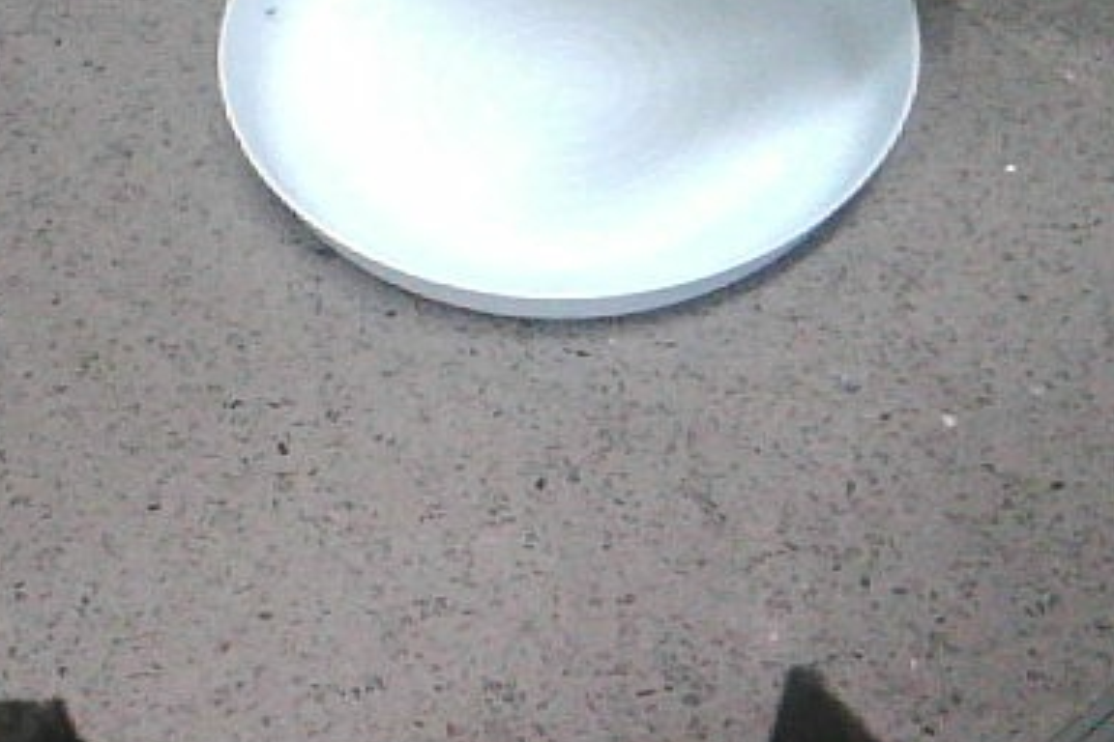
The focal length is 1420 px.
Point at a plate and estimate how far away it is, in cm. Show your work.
Pixel: (555, 85)
Endpoints: (221, 85), (915, 85)
Size in pixels = 915 - 221 = 694 px
Actual size ≈ 17.9 cm
Depth = focal length × actual size / size in pixels = 1420 × 17.9 / 694 = 36.6 cm
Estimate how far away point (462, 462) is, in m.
0.331
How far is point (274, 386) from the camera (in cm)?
34.6
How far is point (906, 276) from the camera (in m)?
0.352
